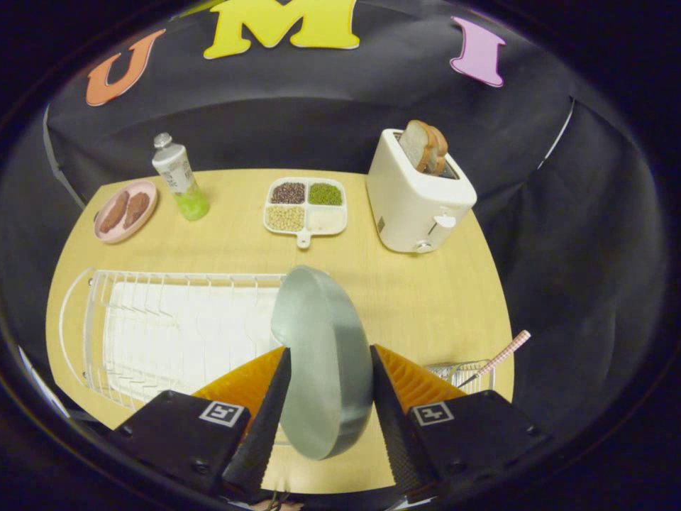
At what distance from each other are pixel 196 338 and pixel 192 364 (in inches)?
2.06

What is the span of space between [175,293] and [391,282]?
1.330 feet

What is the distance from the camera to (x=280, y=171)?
1.850 feet

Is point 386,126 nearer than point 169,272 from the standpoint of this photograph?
No

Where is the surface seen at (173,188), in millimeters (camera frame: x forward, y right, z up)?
(318, -304, 144)

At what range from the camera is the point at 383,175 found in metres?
0.42

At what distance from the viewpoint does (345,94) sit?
0.41m

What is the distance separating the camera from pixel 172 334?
27.9 cm

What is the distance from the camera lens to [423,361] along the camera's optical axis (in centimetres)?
34.4

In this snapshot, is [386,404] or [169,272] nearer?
[386,404]

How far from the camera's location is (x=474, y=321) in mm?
403

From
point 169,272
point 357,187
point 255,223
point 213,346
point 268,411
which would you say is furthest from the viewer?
point 357,187

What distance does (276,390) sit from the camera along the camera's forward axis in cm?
9.3

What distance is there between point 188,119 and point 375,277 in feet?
2.17

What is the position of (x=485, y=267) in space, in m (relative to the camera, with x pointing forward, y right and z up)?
(0.498, 0.371, -0.031)

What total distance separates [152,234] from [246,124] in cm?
38.8

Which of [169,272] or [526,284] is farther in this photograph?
[526,284]

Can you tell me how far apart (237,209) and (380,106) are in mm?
453

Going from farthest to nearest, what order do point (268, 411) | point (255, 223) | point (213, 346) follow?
point (255, 223) → point (213, 346) → point (268, 411)

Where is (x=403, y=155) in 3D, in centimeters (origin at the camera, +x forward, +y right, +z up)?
(36.4, 11.4, 20.6)

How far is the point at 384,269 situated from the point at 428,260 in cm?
11.8

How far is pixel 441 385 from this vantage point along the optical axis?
8.8cm

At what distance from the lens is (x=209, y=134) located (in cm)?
45.8
